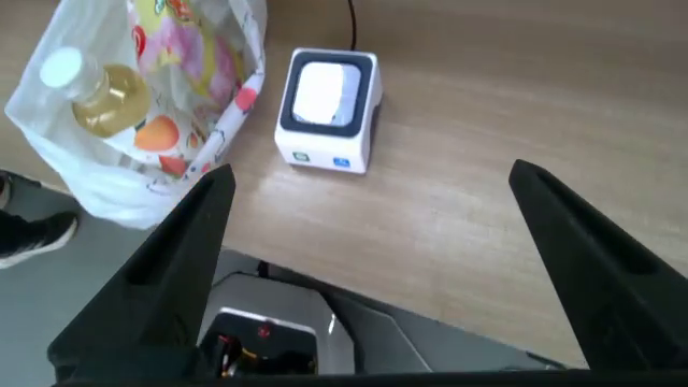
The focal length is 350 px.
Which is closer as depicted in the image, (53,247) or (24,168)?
(24,168)

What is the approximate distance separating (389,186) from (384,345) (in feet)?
2.696

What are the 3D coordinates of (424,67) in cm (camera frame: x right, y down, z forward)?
(9.9, -15.1, 42.9)

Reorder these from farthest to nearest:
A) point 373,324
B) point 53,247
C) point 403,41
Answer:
1. point 53,247
2. point 373,324
3. point 403,41

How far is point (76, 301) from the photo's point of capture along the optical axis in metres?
1.192

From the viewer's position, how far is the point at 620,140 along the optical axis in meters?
0.368

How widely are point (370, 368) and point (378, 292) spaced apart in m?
0.804

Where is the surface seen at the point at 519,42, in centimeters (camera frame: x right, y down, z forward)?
(21.4, -18.0, 42.4)

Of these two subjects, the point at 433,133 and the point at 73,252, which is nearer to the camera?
the point at 433,133

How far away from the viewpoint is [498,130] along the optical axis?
38.9 cm

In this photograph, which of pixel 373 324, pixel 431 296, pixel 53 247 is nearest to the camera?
pixel 431 296

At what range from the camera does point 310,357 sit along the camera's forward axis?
94.4 centimetres

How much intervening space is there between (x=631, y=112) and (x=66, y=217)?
1.640 meters

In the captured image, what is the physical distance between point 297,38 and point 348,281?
325mm

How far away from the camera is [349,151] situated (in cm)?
34.8

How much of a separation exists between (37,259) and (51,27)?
1.280 meters

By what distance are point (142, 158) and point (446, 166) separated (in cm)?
31.5

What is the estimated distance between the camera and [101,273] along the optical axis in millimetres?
1215

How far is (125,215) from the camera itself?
0.378m

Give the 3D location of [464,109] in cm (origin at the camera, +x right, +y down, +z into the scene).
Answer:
(14.0, -9.4, 40.3)

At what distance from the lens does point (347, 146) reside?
13.65 inches

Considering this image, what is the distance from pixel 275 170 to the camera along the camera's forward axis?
16.14 inches
